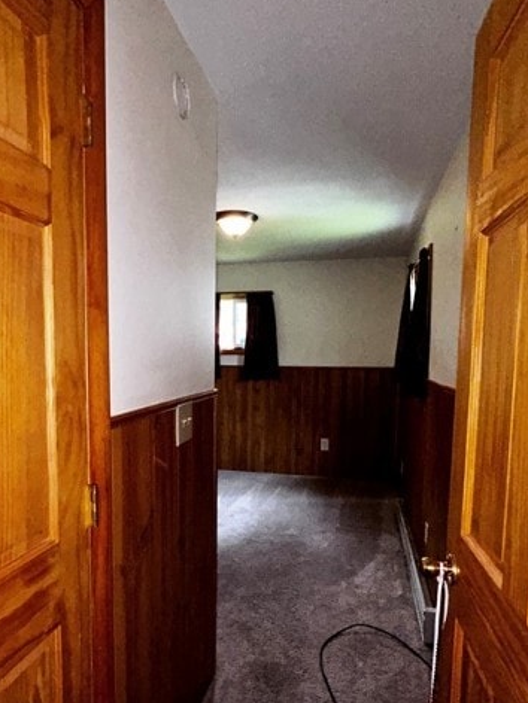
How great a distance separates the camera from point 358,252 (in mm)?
5133

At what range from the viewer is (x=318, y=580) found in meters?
2.95

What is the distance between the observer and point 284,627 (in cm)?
239

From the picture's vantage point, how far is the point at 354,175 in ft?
9.65

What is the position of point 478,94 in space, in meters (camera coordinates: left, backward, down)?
(-0.48, -1.17, -0.58)

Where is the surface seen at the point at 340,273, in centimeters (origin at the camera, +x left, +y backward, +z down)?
(-85, -557, -85)

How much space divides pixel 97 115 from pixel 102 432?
0.69 meters

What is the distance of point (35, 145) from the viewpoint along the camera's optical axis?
2.92 feet

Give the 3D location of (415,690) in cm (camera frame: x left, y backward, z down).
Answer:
(-64, -194, 145)

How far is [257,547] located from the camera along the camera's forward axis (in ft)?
11.3

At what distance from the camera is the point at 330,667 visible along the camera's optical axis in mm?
2068

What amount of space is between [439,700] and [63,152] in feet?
5.10

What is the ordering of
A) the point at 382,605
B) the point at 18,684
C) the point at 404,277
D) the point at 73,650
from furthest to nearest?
the point at 404,277 → the point at 382,605 → the point at 73,650 → the point at 18,684

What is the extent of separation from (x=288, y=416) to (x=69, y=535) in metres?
4.71

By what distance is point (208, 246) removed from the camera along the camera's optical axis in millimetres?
1912

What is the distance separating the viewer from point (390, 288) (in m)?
5.43

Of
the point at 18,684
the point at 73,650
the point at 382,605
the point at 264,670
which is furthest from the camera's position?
the point at 382,605

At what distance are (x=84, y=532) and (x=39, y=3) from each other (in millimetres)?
1020

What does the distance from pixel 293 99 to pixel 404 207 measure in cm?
175

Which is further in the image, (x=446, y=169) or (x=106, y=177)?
(x=446, y=169)

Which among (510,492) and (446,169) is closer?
(510,492)

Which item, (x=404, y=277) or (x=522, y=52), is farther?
(x=404, y=277)

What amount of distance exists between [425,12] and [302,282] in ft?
13.4
